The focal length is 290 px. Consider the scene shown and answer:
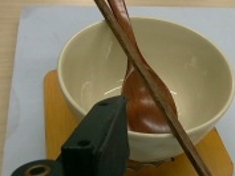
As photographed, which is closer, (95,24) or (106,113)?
(106,113)

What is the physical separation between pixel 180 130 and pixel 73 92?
0.293ft

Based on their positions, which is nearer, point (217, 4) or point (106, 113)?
point (106, 113)

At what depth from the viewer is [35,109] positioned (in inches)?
10.23

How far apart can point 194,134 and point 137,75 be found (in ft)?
0.24

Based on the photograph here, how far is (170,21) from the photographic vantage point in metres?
0.24

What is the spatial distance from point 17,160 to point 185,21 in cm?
25.4

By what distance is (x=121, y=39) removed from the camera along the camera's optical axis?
0.21m

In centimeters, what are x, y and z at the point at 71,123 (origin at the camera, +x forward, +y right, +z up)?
(24.6, -3.6, -2.9)

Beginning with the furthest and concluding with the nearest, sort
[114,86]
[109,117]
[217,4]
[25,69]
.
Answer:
1. [217,4]
2. [25,69]
3. [114,86]
4. [109,117]

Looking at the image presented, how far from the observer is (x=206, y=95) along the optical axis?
223 mm

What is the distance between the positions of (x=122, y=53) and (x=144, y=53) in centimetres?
1.9

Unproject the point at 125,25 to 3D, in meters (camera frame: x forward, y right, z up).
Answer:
(0.230, 0.007, 0.049)

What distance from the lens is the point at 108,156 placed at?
0.08 m

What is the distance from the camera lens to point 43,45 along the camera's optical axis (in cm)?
32.0

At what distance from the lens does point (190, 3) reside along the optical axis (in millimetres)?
440

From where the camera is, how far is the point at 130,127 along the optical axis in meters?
0.21
